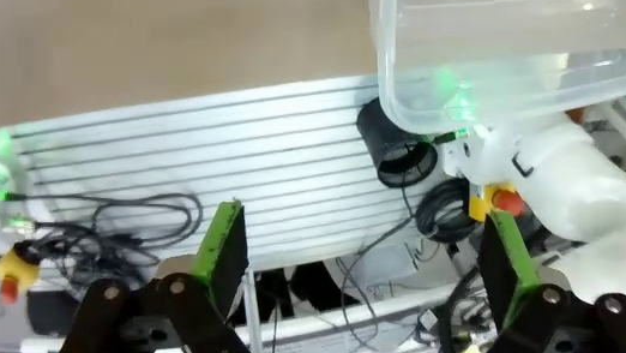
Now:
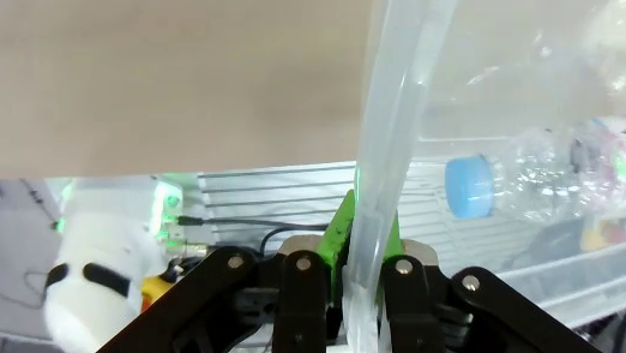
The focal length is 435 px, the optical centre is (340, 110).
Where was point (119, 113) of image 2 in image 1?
out of view
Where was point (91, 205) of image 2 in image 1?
out of view
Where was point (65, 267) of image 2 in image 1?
out of view
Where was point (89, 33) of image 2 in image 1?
out of view
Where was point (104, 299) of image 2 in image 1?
out of view
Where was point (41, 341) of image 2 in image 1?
[15, 349]
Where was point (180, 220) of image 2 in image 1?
[9, 197]
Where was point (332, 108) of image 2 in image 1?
[25, 60]
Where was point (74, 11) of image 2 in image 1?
out of view
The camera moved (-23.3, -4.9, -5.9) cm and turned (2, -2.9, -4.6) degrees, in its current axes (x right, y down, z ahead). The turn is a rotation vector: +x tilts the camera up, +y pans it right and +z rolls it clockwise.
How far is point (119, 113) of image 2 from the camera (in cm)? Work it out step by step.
In image 1: out of view, so can't triangulate
Depth ≈ 33.4 cm
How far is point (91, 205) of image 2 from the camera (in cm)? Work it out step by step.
In image 1: out of view, so can't triangulate
Depth ≈ 46.6 cm
